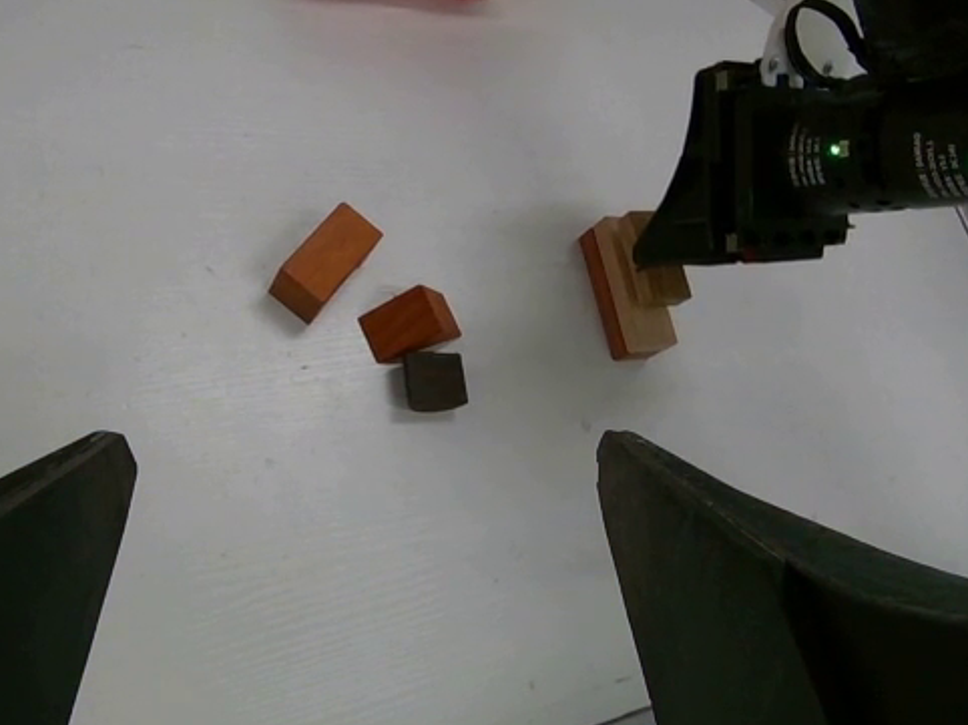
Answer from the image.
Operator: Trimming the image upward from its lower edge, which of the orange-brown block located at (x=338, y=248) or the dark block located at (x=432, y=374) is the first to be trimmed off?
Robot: the dark block
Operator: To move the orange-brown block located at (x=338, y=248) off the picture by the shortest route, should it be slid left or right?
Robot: left
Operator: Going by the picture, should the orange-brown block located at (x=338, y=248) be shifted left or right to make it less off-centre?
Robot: right
